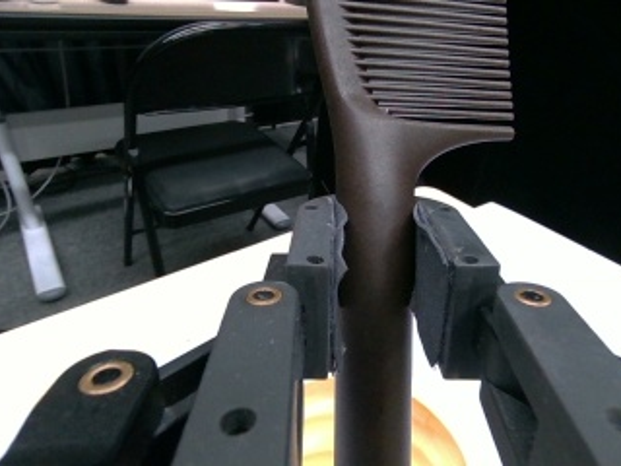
> Quick one: depth of the brown comb at (375,241), in mm?
99
> Camera distance of point (228,249), in mm?
1413
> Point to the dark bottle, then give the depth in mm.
can't see any dark bottle
